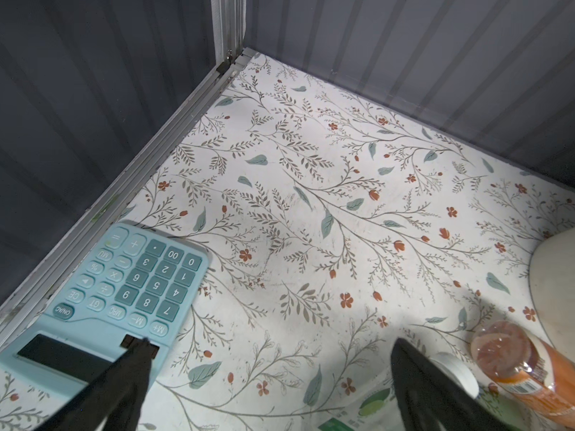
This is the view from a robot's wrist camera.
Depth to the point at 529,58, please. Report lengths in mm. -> Around 357 mm.
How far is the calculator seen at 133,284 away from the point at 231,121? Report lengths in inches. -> Around 9.9 in.
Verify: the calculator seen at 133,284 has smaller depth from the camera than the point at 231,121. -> Yes.
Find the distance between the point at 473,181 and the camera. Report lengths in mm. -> Around 405 mm.
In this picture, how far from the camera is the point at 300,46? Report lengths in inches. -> Around 17.8 in.
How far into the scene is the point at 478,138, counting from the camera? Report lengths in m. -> Around 0.466 m.
